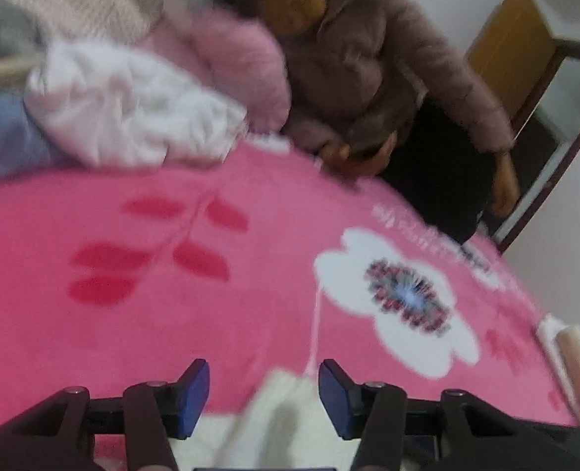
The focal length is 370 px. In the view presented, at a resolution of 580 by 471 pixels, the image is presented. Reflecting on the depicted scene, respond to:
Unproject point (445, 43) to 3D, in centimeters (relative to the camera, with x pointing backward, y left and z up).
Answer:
(-65.7, -32.9, 41.2)

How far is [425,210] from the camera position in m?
0.79

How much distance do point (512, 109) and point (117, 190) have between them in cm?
283.9

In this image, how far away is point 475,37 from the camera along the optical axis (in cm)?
203.2

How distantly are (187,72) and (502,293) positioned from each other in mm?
754

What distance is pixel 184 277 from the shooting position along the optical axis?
25.1 cm

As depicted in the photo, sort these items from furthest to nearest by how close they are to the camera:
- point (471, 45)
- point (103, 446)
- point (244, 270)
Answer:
point (471, 45) > point (244, 270) > point (103, 446)

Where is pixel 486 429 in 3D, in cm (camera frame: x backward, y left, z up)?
(-7.2, -4.9, -4.5)

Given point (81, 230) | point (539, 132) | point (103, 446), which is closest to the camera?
point (103, 446)

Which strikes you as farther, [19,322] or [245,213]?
[245,213]

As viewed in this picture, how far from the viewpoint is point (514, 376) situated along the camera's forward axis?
41.9 cm

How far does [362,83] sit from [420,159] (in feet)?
0.77

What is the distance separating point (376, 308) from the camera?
0.36 metres

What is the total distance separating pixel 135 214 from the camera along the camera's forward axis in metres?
0.28

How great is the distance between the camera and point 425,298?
44.1 cm

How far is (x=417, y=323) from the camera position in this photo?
1.243 feet

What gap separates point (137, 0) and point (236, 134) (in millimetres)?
306

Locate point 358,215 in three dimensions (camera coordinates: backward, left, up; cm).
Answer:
(-54.7, -10.2, 3.1)

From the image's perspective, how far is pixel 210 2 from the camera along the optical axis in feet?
1.60

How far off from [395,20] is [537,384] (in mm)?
704

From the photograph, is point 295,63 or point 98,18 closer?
point 98,18

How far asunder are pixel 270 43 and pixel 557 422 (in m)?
0.75
